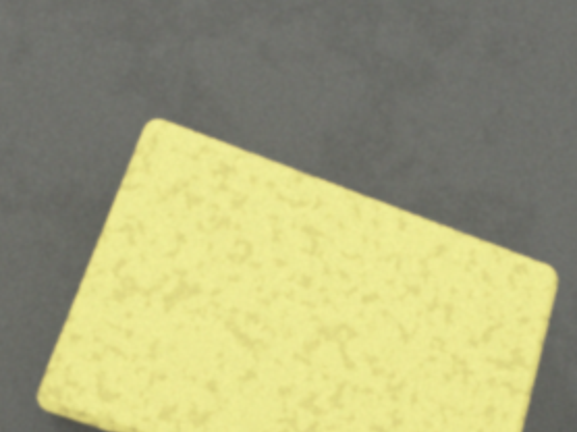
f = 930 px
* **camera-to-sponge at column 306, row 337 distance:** 204 mm
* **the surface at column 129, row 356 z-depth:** 196 mm
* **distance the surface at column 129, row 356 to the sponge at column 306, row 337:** 38 mm
